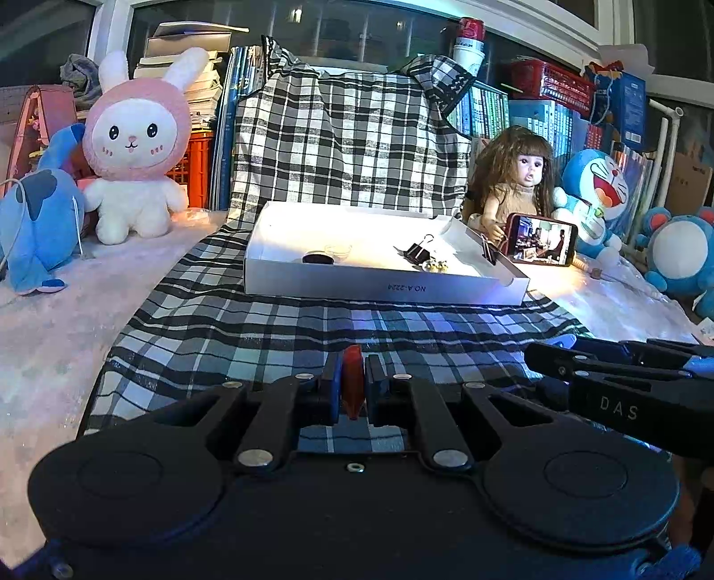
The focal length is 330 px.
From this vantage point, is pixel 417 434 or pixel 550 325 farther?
pixel 550 325

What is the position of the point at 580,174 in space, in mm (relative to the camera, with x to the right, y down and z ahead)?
(457, -215, 538)

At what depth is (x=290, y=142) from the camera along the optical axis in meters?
0.485

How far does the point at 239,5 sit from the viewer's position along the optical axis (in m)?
0.608

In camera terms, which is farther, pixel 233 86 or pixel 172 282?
pixel 233 86

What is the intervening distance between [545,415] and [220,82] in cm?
63.5

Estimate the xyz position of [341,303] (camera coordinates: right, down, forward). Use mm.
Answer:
(-12, 21, 305)

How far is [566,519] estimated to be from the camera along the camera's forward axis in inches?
1.39

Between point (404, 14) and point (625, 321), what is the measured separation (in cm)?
86.9

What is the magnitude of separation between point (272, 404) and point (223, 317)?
19.9 cm

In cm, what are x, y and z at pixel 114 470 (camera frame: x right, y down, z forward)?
(-4.8, 3.7, 4.5)

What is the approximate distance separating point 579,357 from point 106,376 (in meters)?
0.287

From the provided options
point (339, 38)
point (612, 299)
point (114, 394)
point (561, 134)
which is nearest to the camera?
point (114, 394)

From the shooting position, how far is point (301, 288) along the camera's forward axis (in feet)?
0.987

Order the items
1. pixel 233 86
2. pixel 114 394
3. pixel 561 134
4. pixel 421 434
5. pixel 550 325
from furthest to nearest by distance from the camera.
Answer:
pixel 561 134 > pixel 233 86 > pixel 550 325 > pixel 114 394 > pixel 421 434

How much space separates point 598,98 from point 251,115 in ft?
2.731

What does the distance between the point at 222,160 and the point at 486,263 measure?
45.2 cm

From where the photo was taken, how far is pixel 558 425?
0.063m

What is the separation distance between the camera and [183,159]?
481 millimetres

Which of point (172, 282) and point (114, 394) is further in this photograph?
point (172, 282)

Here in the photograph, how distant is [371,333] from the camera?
266 mm

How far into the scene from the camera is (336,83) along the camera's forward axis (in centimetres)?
49.5

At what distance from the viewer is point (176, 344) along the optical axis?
219 millimetres
